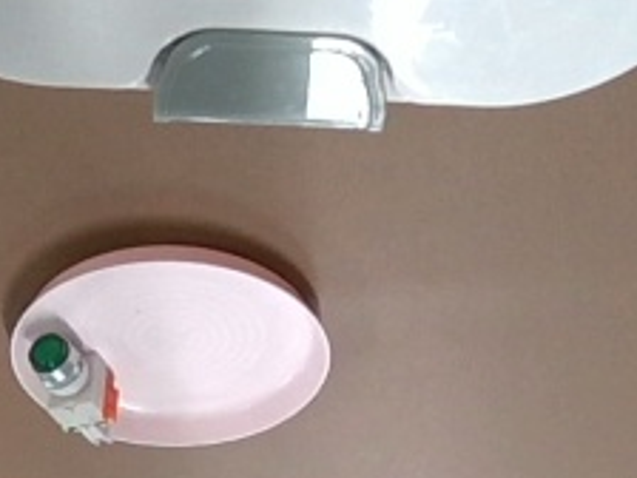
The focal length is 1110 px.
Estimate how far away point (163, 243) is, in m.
0.580
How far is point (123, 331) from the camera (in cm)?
62.7
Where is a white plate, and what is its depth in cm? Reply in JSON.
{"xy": [214, 348], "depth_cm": 63.8}
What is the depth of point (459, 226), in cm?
57.0
